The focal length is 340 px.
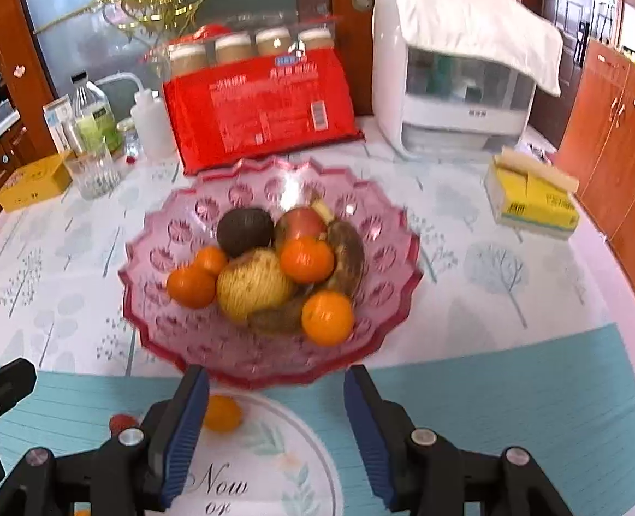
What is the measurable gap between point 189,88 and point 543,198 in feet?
1.674

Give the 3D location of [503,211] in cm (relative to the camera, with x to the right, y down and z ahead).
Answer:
(25.3, -6.6, 40.1)

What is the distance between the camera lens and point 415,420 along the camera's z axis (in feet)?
0.823

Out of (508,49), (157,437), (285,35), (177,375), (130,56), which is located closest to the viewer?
(157,437)

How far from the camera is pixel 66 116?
509 mm

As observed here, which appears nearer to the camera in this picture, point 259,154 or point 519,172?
point 519,172

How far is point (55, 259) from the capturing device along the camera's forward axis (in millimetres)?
374

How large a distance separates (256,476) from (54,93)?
796 millimetres

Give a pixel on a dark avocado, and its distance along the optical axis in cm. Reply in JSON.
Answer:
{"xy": [245, 232], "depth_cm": 30.6}

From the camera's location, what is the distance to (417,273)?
0.267 m

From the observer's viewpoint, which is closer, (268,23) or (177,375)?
(177,375)

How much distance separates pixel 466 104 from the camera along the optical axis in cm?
42.3

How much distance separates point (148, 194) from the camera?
1.519 feet

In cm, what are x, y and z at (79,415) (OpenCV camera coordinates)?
(-22.7, 15.0, 23.5)

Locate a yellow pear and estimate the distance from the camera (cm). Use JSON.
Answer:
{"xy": [254, 284], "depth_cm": 27.4}

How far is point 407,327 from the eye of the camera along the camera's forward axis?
0.313m

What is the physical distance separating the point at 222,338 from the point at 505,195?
15.26 inches

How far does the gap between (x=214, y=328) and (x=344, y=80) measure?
425mm

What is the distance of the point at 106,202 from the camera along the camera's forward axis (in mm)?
456
